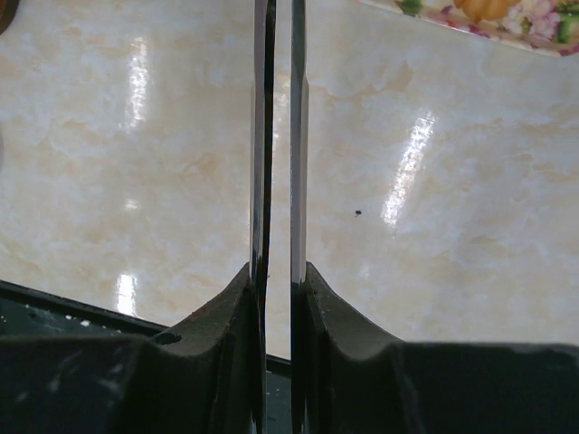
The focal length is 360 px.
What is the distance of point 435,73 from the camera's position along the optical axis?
0.249m

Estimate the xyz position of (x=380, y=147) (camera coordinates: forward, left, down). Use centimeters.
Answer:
(27.2, -7.0, -5.5)

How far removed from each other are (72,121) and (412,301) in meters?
0.330

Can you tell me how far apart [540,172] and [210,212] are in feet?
0.866

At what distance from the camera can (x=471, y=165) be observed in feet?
0.886

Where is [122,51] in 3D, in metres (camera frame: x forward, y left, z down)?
(0.264, 0.126, -0.127)

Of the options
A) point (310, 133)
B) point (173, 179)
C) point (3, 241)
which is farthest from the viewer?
point (3, 241)

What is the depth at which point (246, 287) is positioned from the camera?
109 mm

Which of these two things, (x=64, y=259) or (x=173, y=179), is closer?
(x=173, y=179)

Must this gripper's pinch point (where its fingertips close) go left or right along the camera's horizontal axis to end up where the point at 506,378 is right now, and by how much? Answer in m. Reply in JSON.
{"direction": "right", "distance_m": 0.023}

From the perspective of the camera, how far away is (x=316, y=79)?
258 mm

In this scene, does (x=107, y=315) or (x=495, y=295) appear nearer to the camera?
(x=495, y=295)

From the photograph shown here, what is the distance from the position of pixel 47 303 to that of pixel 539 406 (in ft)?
1.429

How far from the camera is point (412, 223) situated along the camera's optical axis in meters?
0.292

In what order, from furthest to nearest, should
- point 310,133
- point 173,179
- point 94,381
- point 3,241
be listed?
point 3,241 → point 173,179 → point 310,133 → point 94,381

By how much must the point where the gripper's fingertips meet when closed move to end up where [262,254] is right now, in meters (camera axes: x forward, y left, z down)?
(0.168, 0.020, 0.011)

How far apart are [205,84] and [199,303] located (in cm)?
20.0

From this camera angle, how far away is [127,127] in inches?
11.26

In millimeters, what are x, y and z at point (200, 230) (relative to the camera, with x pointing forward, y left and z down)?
(314, 79, 9)

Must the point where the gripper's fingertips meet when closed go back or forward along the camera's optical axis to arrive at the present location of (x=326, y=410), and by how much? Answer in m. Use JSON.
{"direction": "back", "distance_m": 0.090}

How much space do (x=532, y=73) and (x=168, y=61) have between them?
0.260 metres

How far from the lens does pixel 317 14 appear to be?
0.797ft

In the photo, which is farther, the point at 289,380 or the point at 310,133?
the point at 289,380

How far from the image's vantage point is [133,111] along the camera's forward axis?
0.281 meters

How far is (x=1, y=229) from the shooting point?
335mm

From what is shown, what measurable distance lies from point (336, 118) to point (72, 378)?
25.9 cm

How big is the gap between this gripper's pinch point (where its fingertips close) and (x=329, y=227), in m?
0.157
